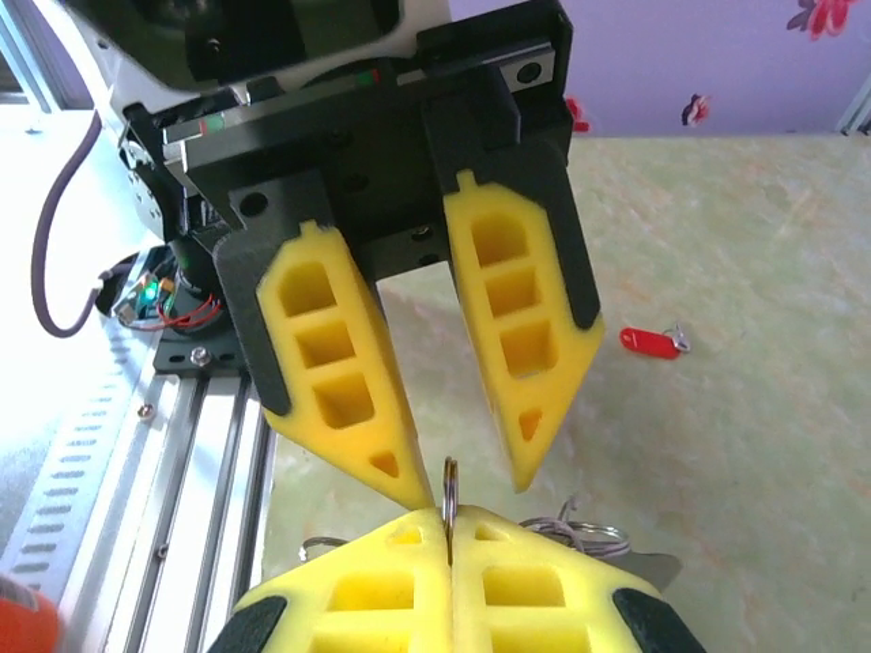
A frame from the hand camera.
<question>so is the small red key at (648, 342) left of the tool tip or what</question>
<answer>No</answer>
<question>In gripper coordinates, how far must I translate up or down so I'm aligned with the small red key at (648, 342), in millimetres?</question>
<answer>It's 107 millimetres down.</answer>
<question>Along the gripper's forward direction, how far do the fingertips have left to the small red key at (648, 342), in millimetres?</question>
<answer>293 millimetres along the approach axis.</answer>
